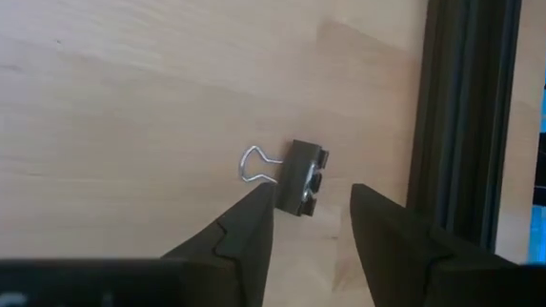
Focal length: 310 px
If I'm looking through this camera, how far away is the black frame rail near [462, 113] (cm)? Just the number. -> 18.5
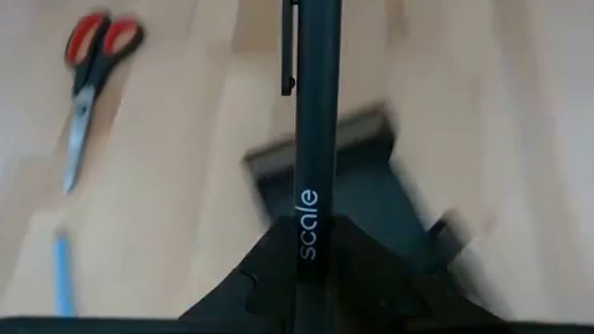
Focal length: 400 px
If I'm looking through this camera, how far away is the black pen near [313, 99] (cm)? Just the number. -> 9.2
